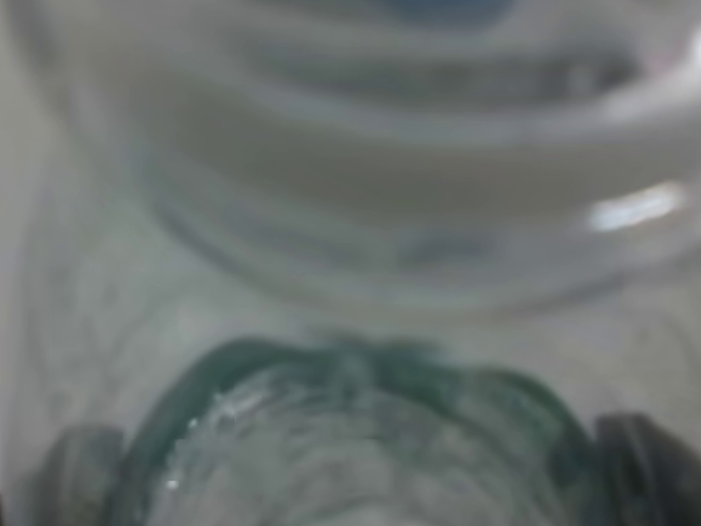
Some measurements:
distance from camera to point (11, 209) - 23.3 centimetres
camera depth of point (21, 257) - 22.5 centimetres
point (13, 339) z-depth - 21.2 centimetres
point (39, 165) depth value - 24.3 centimetres
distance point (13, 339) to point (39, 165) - 5.0 centimetres
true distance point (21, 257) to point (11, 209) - 1.4 centimetres
